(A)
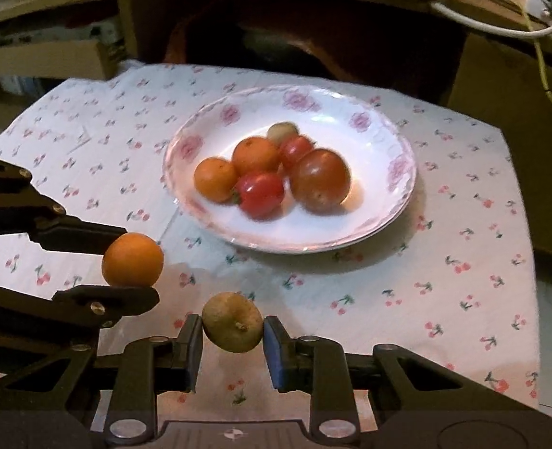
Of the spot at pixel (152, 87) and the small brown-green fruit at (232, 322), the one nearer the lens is the small brown-green fruit at (232, 322).
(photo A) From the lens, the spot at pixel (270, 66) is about 467 mm away.
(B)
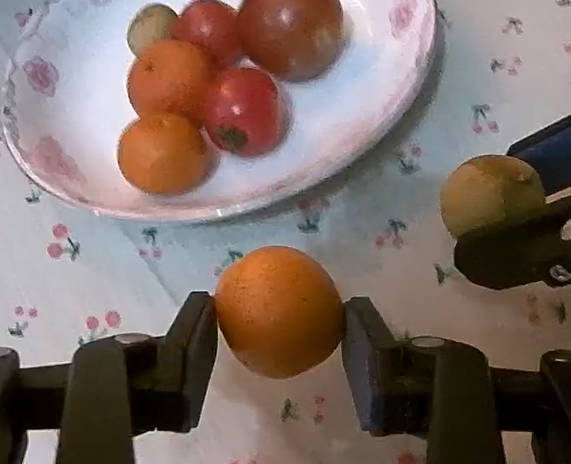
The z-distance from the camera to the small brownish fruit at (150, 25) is 256 mm.
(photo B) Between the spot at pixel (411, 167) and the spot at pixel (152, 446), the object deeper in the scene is the spot at pixel (411, 167).
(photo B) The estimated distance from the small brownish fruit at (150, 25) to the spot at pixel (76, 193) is 86 mm.
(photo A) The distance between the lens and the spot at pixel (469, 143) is 312 mm.
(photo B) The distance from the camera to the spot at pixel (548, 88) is 236 mm.
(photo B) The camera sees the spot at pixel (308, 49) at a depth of 234 mm.
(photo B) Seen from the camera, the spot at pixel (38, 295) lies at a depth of 232 mm.
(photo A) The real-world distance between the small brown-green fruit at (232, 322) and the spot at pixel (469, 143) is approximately 300 mm.
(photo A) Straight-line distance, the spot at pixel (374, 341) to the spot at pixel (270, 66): 402 mm.
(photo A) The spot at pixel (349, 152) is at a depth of 286 mm.
